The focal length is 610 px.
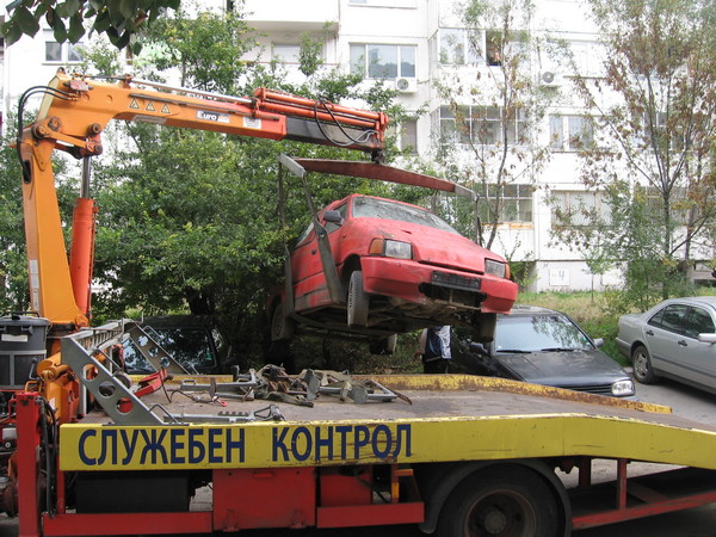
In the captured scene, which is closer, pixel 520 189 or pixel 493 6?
pixel 493 6

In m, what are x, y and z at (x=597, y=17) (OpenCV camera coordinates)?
(5.43, -5.70, 13.85)

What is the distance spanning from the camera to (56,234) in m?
4.77

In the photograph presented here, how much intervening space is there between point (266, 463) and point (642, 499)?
9.66ft

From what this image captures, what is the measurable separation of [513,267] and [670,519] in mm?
8867

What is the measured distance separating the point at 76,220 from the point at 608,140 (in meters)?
12.9

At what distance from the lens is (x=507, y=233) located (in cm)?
2319

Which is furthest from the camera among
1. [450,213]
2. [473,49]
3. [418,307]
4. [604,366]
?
[473,49]

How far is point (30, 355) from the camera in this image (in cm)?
417

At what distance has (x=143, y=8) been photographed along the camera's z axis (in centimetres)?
464

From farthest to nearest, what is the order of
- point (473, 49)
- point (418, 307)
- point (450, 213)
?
point (473, 49) → point (450, 213) → point (418, 307)

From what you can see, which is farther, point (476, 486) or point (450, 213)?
point (450, 213)

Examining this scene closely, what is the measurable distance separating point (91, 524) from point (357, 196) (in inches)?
176

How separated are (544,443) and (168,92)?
4876 millimetres

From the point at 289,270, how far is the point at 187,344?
1.74 m

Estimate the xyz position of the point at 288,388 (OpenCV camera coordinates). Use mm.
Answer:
(-580, 996, 5074)

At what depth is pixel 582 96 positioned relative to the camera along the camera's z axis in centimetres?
1438

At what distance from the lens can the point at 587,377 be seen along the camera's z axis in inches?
294

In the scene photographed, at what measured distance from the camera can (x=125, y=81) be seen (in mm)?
5555

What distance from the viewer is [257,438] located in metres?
3.68

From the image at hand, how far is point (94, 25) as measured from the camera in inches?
184

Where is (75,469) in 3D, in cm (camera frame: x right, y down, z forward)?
(-163, 116, 353)

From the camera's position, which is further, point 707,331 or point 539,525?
point 707,331
